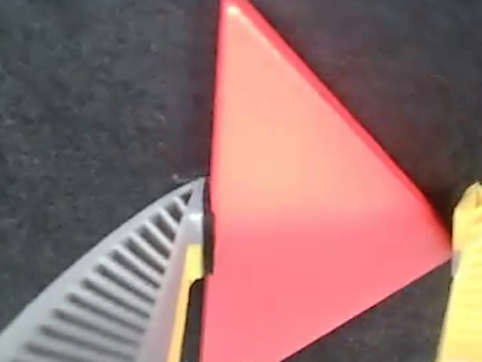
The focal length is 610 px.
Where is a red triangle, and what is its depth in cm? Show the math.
Pixel: (323, 229)
Opposite edges: (212, 195), (430, 207)
Span in pixels = √((430 - 212)² + (207 - 195)²) = 218 px
Real span ≈ 4.0 cm
Distance from the camera = focal length × real span / span in pixels = 610 × 4.0 / 218 = 11.2 cm
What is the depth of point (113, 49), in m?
0.10
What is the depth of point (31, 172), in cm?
12.0
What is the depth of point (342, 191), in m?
0.11
